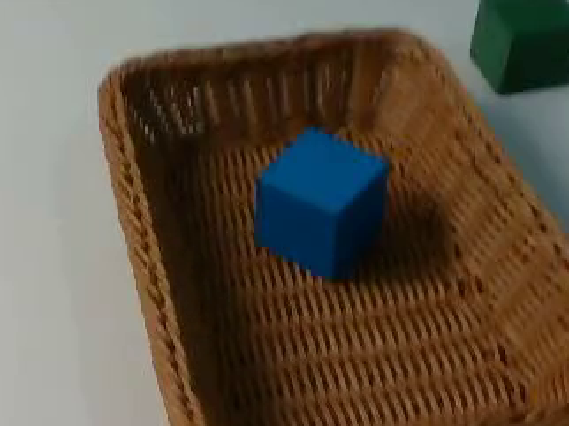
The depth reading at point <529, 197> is 541 millimeters.
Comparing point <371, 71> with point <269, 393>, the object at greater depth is point <371, 71>.
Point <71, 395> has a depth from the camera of 525 millimeters.
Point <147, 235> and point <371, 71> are 208 millimeters apart.
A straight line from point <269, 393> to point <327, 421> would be 32 millimeters long.
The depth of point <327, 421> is 506 millimeters.
